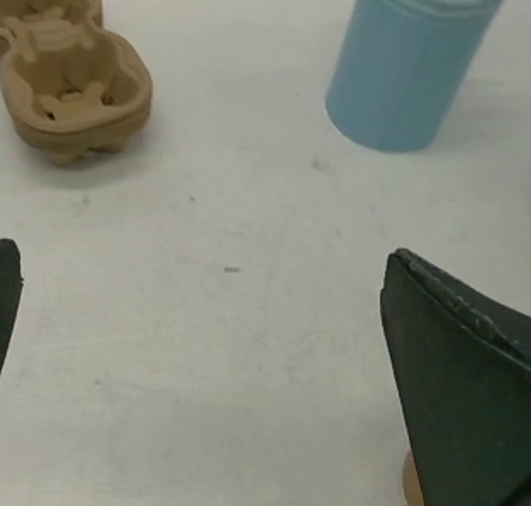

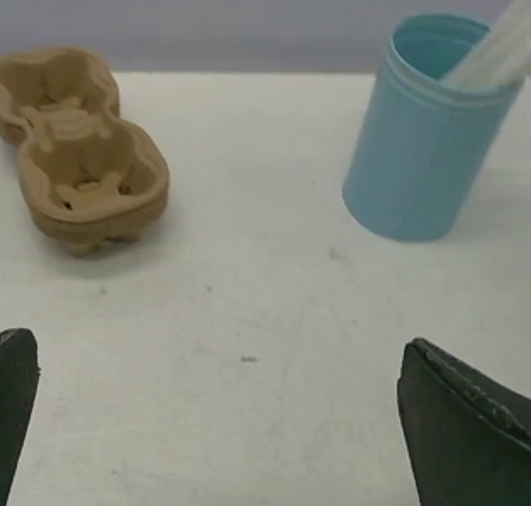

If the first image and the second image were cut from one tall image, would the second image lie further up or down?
up
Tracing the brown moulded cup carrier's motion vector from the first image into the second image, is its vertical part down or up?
down
